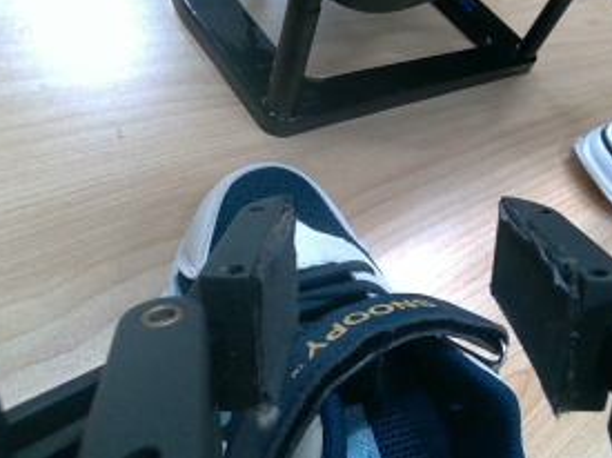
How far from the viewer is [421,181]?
0.29 m

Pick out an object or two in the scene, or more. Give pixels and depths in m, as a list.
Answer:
- navy strap [383,332]: 0.118 m

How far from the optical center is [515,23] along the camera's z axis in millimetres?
451

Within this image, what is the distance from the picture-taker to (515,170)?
12.61 inches

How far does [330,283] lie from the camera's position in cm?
16.7

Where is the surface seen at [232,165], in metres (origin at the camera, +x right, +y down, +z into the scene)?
(-0.038, -0.034, 0.266)

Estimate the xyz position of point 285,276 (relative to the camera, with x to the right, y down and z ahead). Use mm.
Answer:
(-4, 10, 99)

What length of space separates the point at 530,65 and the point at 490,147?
12.2 centimetres

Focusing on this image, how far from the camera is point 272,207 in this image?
10.7 cm

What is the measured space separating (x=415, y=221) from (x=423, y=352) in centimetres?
13.8

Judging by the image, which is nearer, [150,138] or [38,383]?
[38,383]

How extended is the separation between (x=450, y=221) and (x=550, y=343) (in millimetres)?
202

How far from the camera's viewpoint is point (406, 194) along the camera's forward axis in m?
0.28

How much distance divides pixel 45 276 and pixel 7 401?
50mm

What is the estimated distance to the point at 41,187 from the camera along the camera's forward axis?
0.23 m

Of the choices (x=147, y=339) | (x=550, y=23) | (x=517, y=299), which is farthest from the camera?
(x=550, y=23)

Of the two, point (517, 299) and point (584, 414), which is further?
point (584, 414)

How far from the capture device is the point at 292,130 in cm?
28.5
